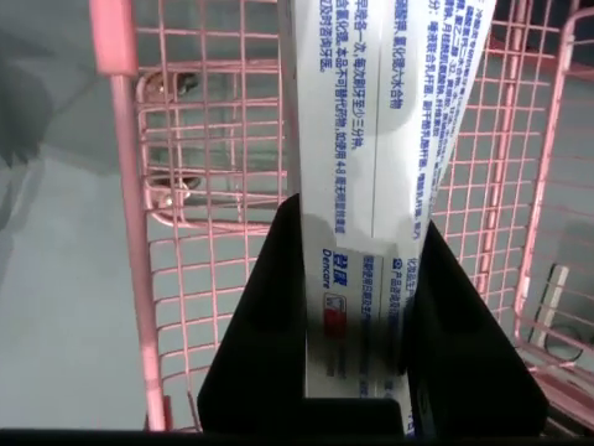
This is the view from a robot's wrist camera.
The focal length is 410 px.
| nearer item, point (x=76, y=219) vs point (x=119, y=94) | Point (x=119, y=94) |
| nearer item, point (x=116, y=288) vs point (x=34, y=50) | Point (x=34, y=50) |
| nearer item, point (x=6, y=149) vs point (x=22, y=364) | Point (x=6, y=149) |
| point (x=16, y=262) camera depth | 80 centimeters |
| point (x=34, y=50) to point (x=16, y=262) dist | 39 centimeters |
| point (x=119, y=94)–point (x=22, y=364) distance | 95 centimeters |
